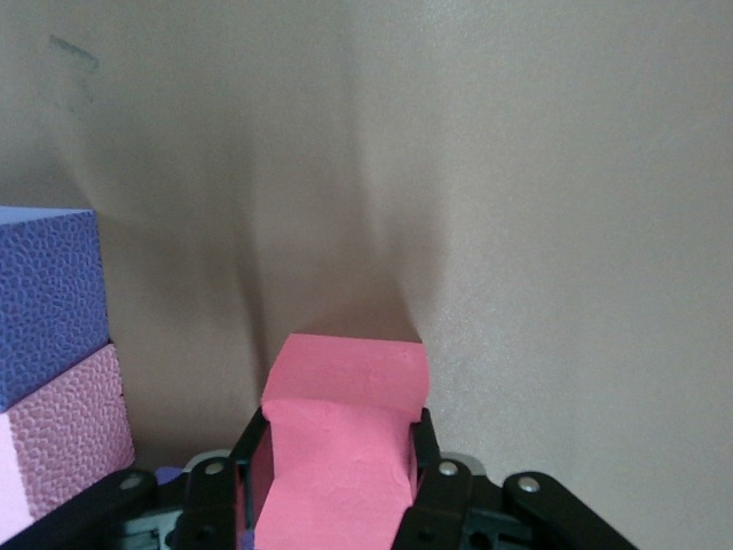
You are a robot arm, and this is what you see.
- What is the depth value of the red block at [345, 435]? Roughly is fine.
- Approx. 14 cm
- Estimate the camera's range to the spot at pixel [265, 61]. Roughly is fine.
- Approx. 17 cm
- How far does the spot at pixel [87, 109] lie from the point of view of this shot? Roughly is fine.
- Approx. 18 cm
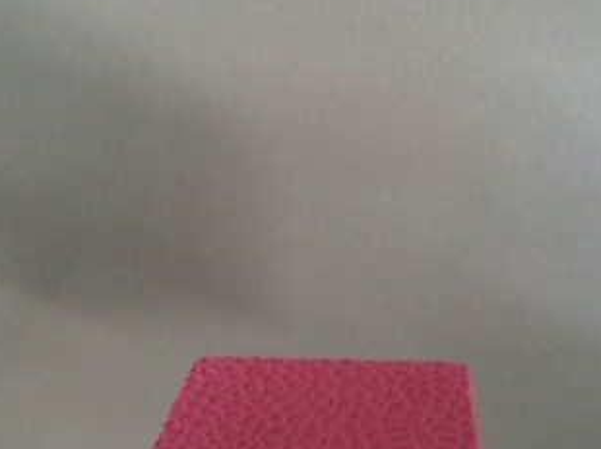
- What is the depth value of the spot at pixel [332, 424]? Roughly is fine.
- Approx. 14 cm
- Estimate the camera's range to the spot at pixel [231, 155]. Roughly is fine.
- Approx. 27 cm
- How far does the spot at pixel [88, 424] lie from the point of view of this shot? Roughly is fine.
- Approx. 31 cm
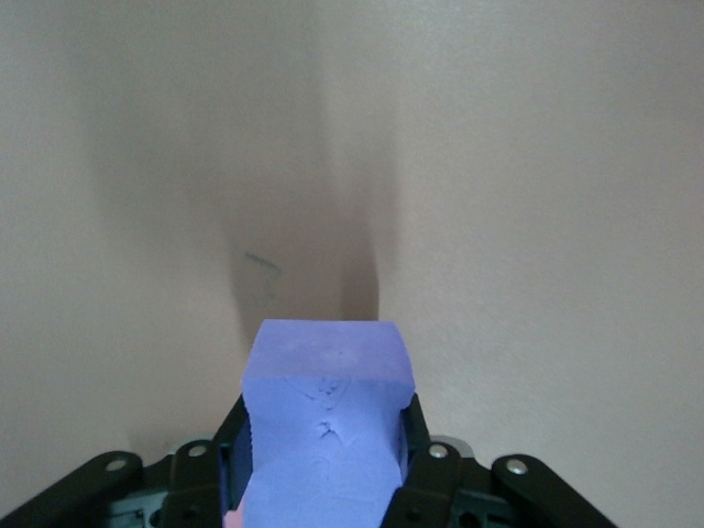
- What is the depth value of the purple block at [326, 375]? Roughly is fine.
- Approx. 14 cm
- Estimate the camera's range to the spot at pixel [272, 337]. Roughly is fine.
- Approx. 16 cm
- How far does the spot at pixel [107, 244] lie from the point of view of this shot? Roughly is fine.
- Approx. 21 cm
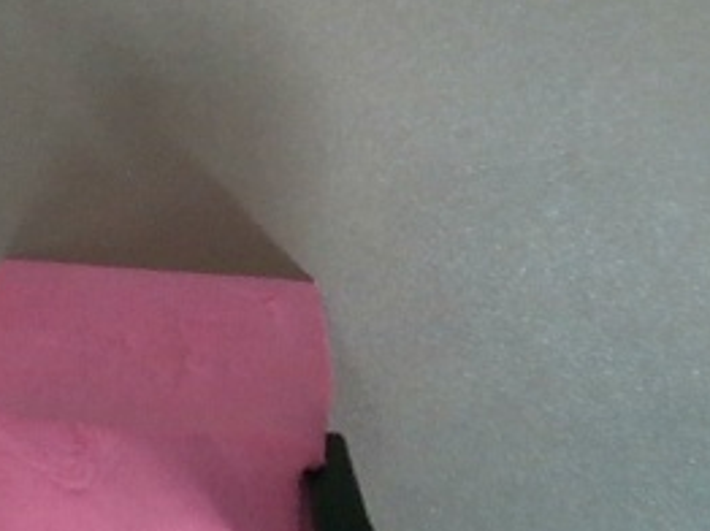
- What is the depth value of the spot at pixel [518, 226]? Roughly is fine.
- Approx. 20 cm
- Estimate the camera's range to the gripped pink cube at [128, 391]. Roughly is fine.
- Approx. 14 cm
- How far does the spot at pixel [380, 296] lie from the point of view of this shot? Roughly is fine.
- Approx. 20 cm
